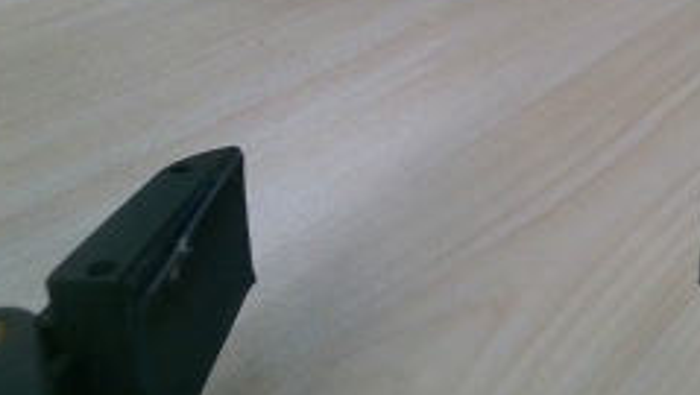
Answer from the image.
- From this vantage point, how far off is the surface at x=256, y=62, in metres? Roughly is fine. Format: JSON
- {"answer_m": 0.17}
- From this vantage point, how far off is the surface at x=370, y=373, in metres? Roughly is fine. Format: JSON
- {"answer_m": 0.14}
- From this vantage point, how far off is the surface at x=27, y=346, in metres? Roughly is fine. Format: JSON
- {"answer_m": 0.07}
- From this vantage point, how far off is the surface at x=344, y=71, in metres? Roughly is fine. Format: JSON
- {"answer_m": 0.17}
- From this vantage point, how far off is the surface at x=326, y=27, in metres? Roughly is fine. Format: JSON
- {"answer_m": 0.18}
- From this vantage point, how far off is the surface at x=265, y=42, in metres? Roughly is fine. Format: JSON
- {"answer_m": 0.17}
